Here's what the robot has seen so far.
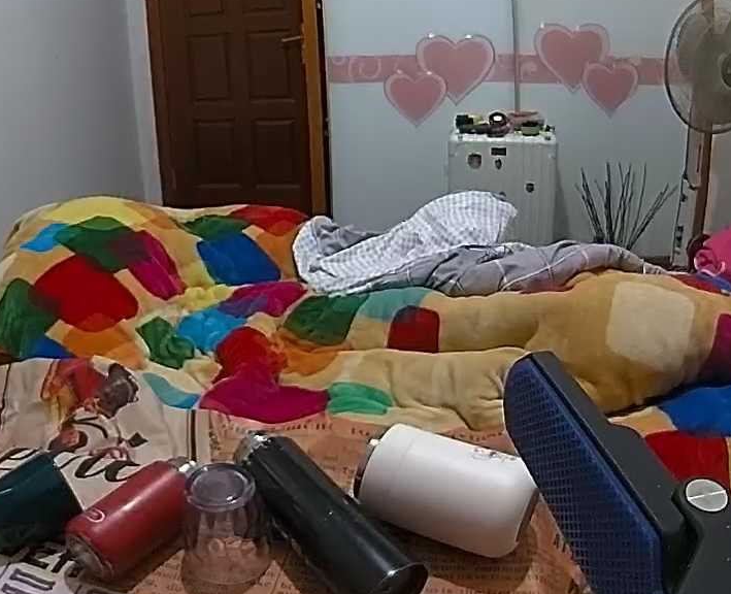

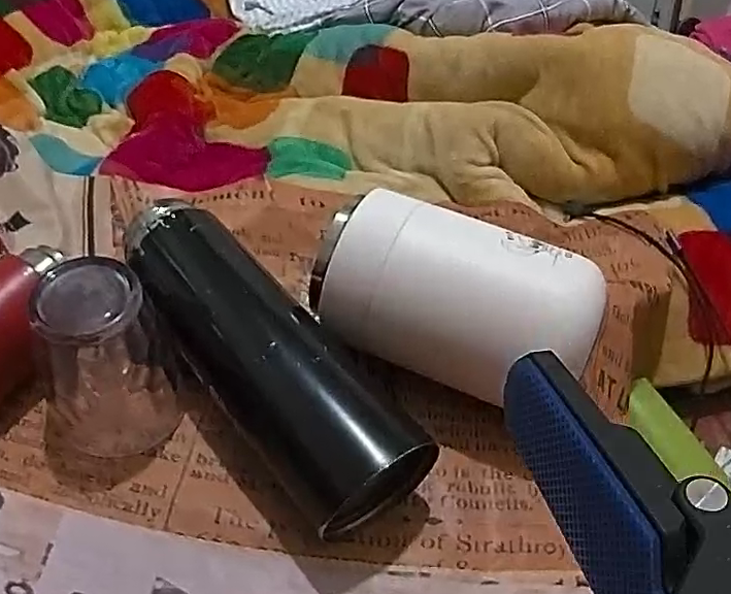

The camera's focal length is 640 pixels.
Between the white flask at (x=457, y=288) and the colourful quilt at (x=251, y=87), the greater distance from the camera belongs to the colourful quilt.
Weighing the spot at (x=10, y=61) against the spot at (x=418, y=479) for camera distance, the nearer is the spot at (x=418, y=479).
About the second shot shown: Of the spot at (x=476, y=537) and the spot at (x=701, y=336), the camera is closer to the spot at (x=476, y=537).
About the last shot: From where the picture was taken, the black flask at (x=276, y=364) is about 26.3 centimeters away.
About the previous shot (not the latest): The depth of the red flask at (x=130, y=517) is 44.8 centimeters.
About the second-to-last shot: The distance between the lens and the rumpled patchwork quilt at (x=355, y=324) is 98.7 centimeters.
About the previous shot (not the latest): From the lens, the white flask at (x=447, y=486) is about 46.3 centimeters away.
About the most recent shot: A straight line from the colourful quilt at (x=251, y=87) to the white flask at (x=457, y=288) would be 53.8 centimeters long.
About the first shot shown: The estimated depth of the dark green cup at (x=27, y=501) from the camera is 45.6 centimeters.
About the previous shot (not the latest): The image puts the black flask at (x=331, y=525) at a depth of 44.4 centimeters.
